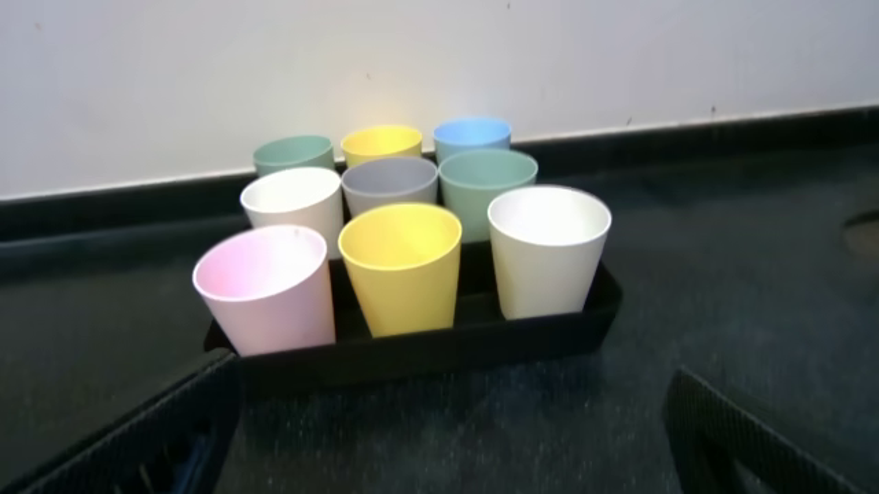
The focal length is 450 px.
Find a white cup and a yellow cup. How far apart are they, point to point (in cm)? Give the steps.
White cup: pixel (547, 218), depth ≈ 31.5 cm
Yellow cup: pixel (401, 239), depth ≈ 31.0 cm
Gap across the image ≈ 10.4 cm
Depth gap = 31.5 - 31.0 = 0.5 cm
Distance = √(gap across the image² + depth gap²) = √(10.4² + 0.5²) = 10.4 cm
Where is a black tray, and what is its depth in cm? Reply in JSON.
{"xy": [486, 340], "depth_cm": 27.4}
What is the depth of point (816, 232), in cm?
40.0
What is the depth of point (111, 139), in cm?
47.3
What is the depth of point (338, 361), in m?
0.268
